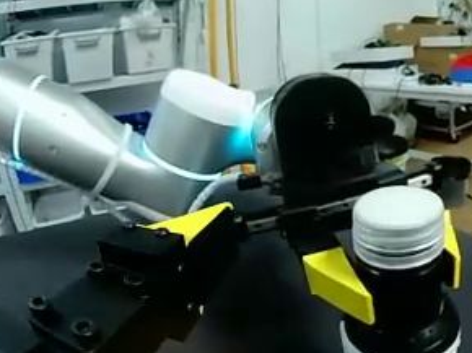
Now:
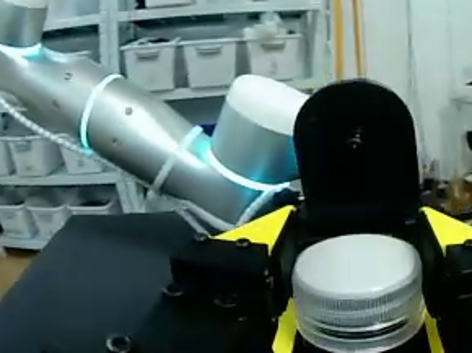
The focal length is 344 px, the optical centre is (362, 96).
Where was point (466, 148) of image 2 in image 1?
hidden
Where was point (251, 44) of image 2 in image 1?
[127, 34]
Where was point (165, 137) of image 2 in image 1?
[103, 139]
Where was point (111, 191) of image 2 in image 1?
[1, 204]
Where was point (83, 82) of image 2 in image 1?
[11, 86]
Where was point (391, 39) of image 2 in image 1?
[260, 26]
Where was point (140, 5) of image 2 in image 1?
out of view
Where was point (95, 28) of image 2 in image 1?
out of view
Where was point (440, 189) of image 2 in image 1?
hidden
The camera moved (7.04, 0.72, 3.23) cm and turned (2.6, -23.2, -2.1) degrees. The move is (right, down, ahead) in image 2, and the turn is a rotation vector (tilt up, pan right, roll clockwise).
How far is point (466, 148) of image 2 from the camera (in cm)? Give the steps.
In image 1: hidden, so can't triangulate
Depth by eye ~ 261.0 cm
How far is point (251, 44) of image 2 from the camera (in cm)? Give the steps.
In image 1: (127, 34)
Lens distortion: too large to triangulate
Depth by eye ~ 159.5 cm
